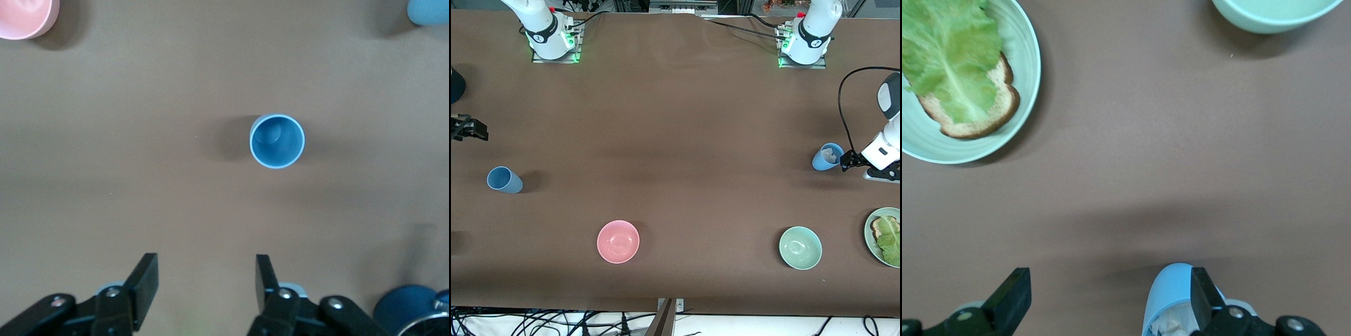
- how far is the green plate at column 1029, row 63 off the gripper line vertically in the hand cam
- 16.7 centimetres up
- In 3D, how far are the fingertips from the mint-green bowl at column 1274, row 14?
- 28.3 centimetres
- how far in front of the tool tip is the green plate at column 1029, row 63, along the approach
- 14.2 centimetres
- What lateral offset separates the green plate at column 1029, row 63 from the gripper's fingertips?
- 9.7 centimetres left
